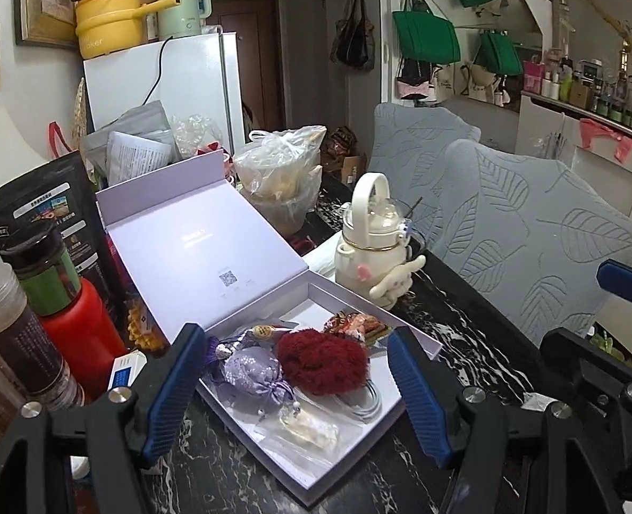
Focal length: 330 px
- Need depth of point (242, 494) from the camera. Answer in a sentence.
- Judging by eye, point (242, 494) is 25.4 cm from the camera.
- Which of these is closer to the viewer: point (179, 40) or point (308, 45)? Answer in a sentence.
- Point (179, 40) and point (308, 45) differ in depth, and the closer of them is point (179, 40).
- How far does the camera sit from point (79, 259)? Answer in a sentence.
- The depth of point (79, 259) is 33.9 cm.
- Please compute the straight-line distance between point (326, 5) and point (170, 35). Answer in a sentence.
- Point (170, 35) lies at a distance from point (326, 5) of about 238.5 cm.
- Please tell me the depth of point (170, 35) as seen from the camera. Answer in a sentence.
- The distance between the camera and point (170, 35) comes out to 78.1 cm.
